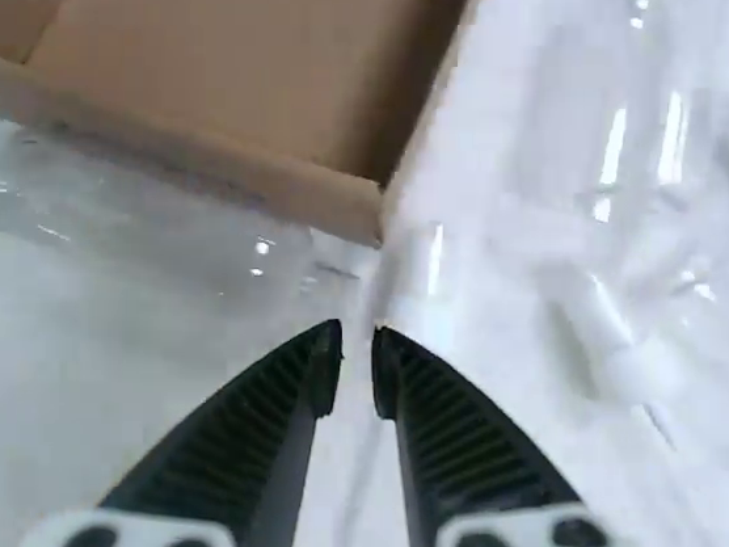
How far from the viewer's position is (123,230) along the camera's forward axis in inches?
8.76

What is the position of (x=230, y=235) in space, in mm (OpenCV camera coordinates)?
(-49, -14, 220)

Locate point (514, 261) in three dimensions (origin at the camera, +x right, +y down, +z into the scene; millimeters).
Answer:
(54, -4, 212)

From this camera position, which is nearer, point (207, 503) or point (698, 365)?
point (207, 503)

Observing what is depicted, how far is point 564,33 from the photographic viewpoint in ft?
0.783

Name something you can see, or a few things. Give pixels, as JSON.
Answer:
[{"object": "capless clear bottle", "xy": [152, 224]}]

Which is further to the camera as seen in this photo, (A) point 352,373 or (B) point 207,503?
(A) point 352,373

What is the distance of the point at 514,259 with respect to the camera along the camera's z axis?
21.2 cm

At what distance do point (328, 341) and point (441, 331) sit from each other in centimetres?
7.9

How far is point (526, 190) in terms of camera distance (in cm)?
22.0

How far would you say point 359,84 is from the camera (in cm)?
23.5

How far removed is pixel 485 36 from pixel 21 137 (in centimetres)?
18.7

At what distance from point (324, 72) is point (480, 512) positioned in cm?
19.4

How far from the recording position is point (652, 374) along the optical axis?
20.1 cm

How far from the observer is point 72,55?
0.241 m

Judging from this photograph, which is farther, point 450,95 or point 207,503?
point 450,95

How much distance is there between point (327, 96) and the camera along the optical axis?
0.234 metres

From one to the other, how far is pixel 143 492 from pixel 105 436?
0.128 m
